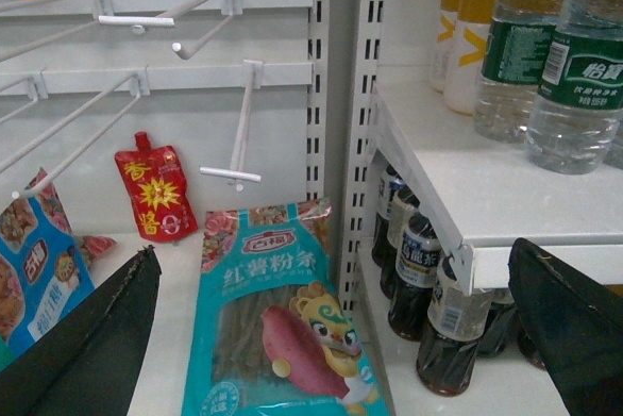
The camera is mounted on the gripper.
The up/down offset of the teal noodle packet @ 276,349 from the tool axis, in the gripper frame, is 31 cm down.
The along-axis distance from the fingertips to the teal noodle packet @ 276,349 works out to 21 cm.
